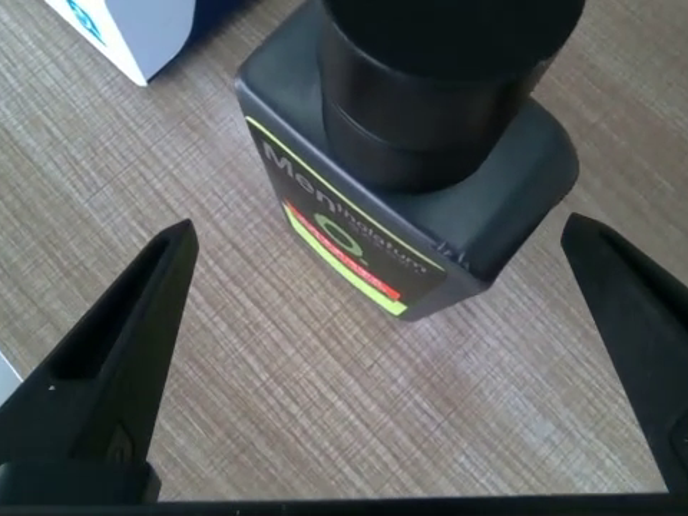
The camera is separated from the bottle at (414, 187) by 8.2 cm.
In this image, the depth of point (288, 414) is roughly 17.3 cm.
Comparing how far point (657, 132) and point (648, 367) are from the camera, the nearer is point (648, 367).
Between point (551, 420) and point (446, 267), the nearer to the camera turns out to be point (446, 267).
